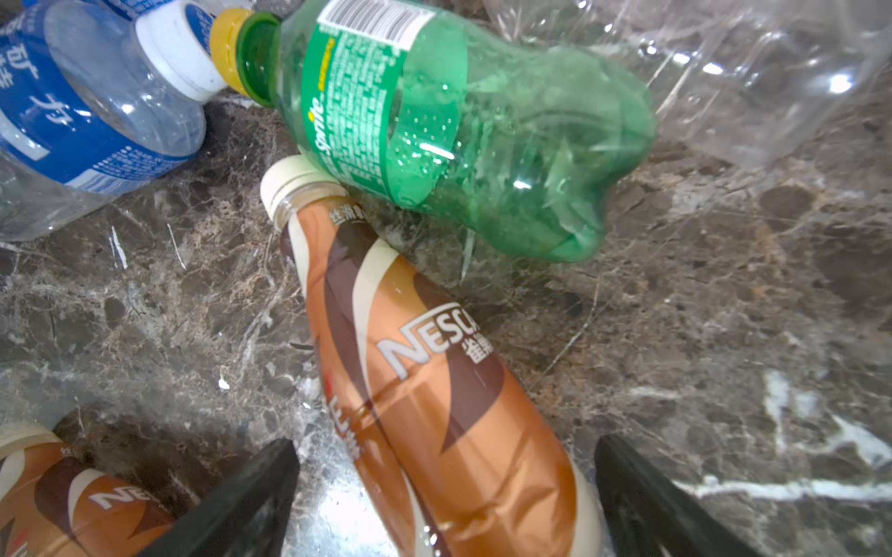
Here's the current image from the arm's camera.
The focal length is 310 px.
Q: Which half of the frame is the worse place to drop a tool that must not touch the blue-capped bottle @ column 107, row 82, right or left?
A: left
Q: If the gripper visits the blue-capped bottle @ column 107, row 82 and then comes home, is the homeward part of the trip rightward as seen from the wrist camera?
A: yes
